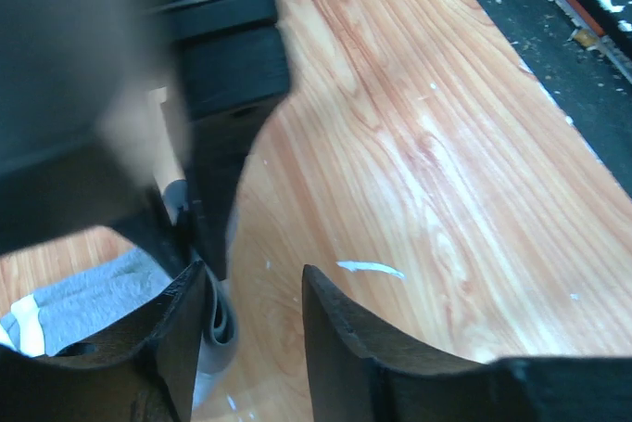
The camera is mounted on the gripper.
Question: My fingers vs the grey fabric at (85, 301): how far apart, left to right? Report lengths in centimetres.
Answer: 11.1 left

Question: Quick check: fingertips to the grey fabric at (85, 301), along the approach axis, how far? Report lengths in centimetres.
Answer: 4.4

